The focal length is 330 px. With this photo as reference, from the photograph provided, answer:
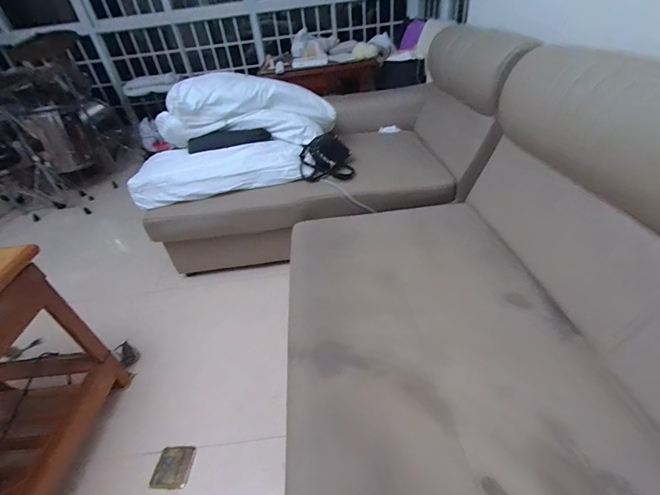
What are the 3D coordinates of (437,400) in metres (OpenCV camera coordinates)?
(0.232, 0.332, 0.713)

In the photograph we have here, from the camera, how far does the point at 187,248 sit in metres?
1.694

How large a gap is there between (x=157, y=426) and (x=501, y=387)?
121.8 cm

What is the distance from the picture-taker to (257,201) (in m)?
1.602

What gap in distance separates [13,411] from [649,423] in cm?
178.1

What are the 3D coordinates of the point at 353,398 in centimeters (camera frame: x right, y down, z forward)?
(5.2, 33.6, 73.4)

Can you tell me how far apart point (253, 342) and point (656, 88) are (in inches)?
59.91

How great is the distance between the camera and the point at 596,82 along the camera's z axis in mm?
805

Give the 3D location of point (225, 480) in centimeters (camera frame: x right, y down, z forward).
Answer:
(-33.4, 74.6, 105.4)

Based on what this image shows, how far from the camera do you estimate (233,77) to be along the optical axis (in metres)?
1.602

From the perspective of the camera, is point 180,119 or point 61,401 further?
point 180,119

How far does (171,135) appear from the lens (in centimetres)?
169.2

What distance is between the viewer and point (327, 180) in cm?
159.0

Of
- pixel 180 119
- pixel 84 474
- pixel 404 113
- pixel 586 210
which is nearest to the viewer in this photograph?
pixel 586 210

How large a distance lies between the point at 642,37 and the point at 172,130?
2170 mm

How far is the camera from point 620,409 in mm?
706

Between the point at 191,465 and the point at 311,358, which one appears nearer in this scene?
the point at 311,358

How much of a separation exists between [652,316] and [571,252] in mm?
238

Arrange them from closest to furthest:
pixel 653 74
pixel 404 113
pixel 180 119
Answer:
pixel 653 74, pixel 180 119, pixel 404 113

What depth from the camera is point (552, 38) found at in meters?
1.696

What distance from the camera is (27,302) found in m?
0.929

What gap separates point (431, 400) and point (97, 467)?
1.073m
